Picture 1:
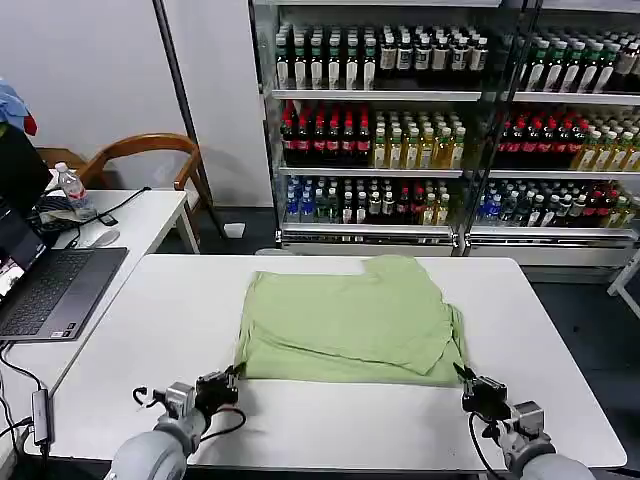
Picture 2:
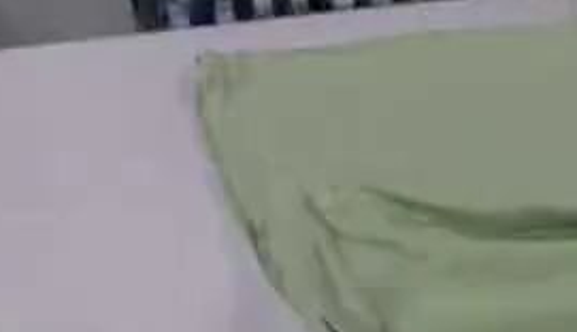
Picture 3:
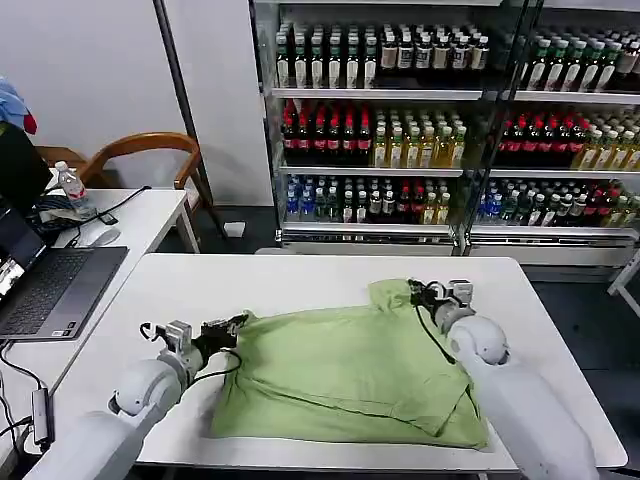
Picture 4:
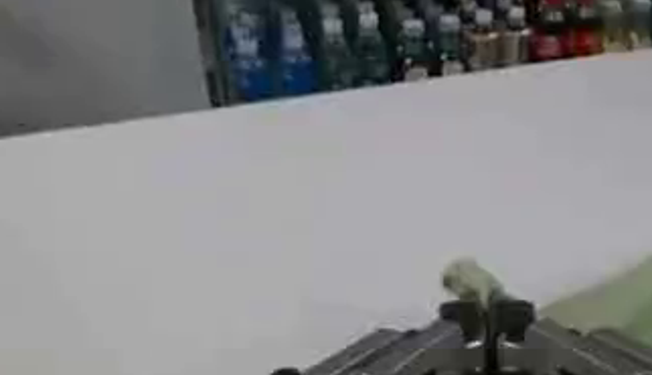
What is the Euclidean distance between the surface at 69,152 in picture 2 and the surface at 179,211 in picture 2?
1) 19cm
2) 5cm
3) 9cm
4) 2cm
3
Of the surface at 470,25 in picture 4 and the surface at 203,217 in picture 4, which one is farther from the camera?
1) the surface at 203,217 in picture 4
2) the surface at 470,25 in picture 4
2
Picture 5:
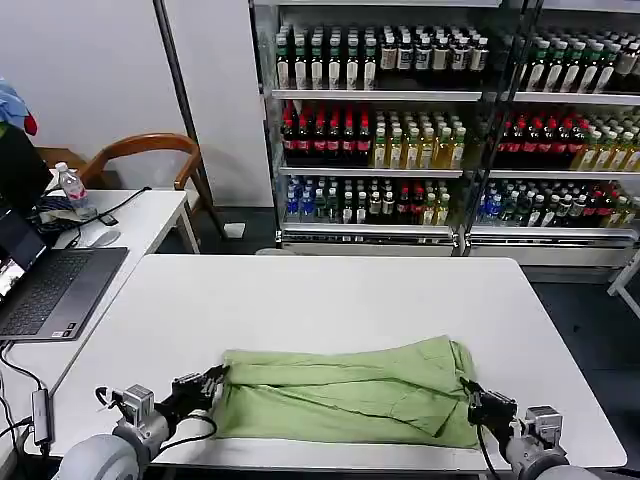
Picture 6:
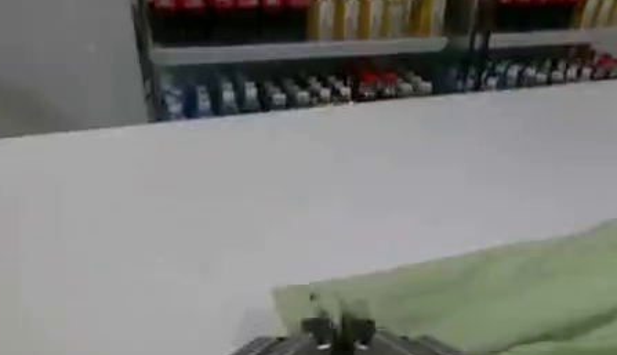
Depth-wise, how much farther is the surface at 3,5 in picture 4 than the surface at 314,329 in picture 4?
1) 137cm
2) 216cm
1
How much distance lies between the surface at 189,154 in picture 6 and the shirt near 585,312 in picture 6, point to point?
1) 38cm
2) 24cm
1
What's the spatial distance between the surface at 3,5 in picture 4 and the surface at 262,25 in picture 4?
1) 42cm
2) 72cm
2
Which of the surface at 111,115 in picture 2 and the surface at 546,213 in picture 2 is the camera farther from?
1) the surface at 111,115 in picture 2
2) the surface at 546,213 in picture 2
1
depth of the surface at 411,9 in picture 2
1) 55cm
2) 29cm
1
